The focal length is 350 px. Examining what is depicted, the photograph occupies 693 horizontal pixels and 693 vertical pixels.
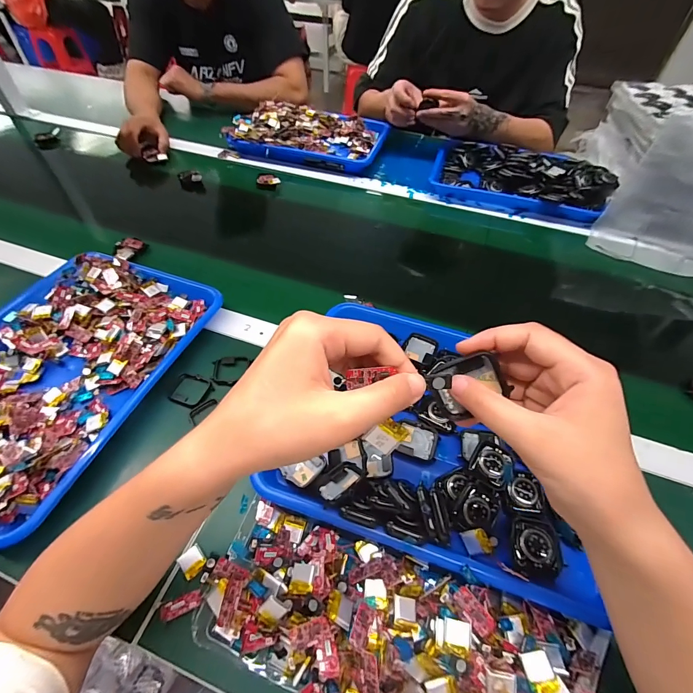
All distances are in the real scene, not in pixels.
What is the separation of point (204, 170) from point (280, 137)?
68.6 centimetres

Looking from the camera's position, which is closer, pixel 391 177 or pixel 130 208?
pixel 391 177

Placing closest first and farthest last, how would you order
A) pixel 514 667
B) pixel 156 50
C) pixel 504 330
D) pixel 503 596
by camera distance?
pixel 504 330 → pixel 514 667 → pixel 503 596 → pixel 156 50

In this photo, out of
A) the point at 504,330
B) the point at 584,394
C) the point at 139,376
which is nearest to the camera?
the point at 584,394

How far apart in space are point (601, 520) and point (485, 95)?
39.73 inches

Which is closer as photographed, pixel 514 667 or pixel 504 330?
pixel 504 330

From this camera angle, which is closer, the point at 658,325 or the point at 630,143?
the point at 630,143

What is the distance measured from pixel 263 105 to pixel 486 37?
536 millimetres

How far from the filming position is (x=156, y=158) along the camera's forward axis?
0.787 metres

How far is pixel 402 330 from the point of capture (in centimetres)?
44.0

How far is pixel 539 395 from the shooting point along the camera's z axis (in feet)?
0.730

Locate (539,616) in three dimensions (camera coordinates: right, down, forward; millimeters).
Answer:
(151, 211, 277)

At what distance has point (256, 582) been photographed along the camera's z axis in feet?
0.885

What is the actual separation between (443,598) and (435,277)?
90.1 centimetres

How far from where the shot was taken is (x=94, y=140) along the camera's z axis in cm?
92.4

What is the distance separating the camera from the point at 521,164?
2.340 ft

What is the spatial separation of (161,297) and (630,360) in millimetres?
1862

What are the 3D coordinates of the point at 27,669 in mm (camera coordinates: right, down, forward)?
(-178, 181, 198)

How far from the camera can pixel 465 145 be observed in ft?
2.537

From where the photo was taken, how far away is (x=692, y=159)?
527mm

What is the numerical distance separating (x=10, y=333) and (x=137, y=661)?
24.50 inches

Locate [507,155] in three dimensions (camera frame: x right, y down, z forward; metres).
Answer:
(0.336, -0.398, 0.737)

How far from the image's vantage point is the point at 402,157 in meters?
0.792
